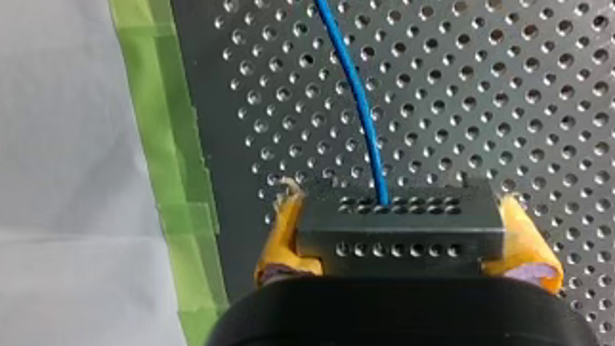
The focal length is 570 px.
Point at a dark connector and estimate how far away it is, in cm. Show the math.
Location: (403, 216)
Edges: (298, 229), (501, 229)
Apparent span = 501 - 298 = 203 px
Actual span ≈ 4.2 cm
Distance = focal length · actual span / apparent span = 570 · 4.2 / 203 = 11.8 cm
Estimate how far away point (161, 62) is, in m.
0.37
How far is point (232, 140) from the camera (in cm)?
38.9
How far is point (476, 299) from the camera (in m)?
0.09
